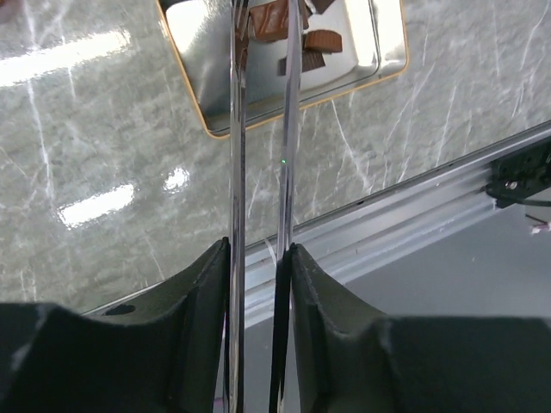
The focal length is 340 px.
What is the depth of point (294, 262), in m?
0.123
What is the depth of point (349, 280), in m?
0.420
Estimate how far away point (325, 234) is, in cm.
38.8
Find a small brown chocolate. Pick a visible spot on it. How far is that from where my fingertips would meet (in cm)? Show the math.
Where the fingertips would meet: pixel (260, 248), depth ≈ 14.9 cm
Small brown chocolate: pixel (320, 40), depth ≈ 29.5 cm
Forward = object depth - fingertip depth = 29.5 - 14.9 = 14.6 cm
Right of the fingertips ≈ 4.7 cm
Down from the fingertips ≈ -16.6 cm
Straight-line distance = sqrt(forward^2 + right^2 + down^2) = sqrt(14.6^2 + 4.7^2 + (-16.6)^2) = 22.6 cm
